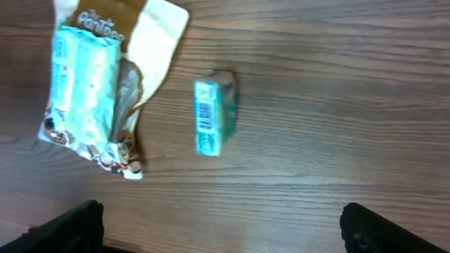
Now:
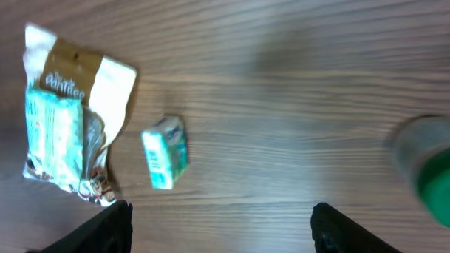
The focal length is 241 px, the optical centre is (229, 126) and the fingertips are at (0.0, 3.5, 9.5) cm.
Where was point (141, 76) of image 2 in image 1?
[192, 21]
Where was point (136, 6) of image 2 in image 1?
out of view
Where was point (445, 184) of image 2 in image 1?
out of view
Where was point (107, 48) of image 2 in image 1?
out of view
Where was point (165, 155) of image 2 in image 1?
[218, 112]
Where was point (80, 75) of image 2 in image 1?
[121, 13]
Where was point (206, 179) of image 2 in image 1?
[252, 152]
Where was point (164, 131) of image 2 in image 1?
[221, 82]
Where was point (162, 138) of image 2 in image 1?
[219, 90]
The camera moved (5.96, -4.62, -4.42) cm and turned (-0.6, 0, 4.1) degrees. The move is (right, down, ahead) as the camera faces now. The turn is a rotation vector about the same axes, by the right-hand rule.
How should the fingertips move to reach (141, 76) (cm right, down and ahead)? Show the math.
Same point in image 1: (192, 21)
Lens distortion: small
With the camera's turn undone = (192, 21) rotated by (0.6, 0, -4.1) degrees = (184, 21)
Disparity in y = 21 - 76 = -55 px
Pixels from centre = 21 - 126 = -105 px
Depth = (focal length * move down - pixels from centre * move ahead) / disparity = (241 * (-4.62) - (-105) * (-4.42)) / (-55) = (-1113.42 - 464.1) / (-55) = -1577.52 / (-55) = 28.7 cm
Right of the camera = (x - centre x) * depth / focal length = (141 - 229) * 28.7 / 241 = -10.5 cm
Down from the camera = (y - centre y) * depth / focal length = (76 - 126) * 28.7 / 241 = -6.0 cm
Offset = (right, down, depth) - fingertips = (-10.5, -6.0, 28.7) - (0.0, 3.5, 9.5) = (-10.5, -9.5, 19.2) cm
Between the fingers? no
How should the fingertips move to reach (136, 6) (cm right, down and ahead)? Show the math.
Same point in image 1: out of view, so can't triangulate
Estimated depth: about 25.3 cm
Right of the camera: about -9.9 cm
Down from the camera: about -12.7 cm
Offset = (right, down, depth) - fingertips = (-9.9, -12.7, 25.3) - (0.0, 3.5, 9.5) = (-9.9, -16.2, 15.8) cm
Between the fingers? no
